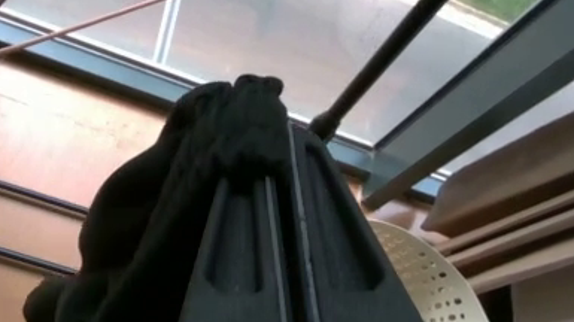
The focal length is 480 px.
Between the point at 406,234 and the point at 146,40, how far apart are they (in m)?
0.892

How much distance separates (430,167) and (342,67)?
1.189 ft

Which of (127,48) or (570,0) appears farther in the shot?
(127,48)

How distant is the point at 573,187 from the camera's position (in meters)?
1.146

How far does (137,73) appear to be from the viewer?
56.35 inches

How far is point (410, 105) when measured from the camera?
1437 mm

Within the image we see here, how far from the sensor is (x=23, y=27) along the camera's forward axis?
1342 mm

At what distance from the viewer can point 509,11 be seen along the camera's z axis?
111.2 centimetres

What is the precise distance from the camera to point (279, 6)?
47.35 inches

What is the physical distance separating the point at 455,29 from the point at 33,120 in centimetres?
112.5

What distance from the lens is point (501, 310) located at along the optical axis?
1588mm

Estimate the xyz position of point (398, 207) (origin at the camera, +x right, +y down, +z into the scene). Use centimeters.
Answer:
(37.8, 16.2, 170.5)

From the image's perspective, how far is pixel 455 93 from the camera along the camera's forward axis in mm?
1277

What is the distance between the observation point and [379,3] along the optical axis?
1149 millimetres

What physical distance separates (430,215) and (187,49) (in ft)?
3.006

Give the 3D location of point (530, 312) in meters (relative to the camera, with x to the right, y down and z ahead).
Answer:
(0.711, 0.447, 1.489)

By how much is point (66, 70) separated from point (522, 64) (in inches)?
46.85

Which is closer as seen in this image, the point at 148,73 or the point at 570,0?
the point at 570,0

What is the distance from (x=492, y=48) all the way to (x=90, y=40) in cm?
109.8

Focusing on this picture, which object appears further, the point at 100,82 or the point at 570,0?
the point at 100,82

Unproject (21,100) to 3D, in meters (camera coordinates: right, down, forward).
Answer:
(-0.753, -0.172, 1.297)
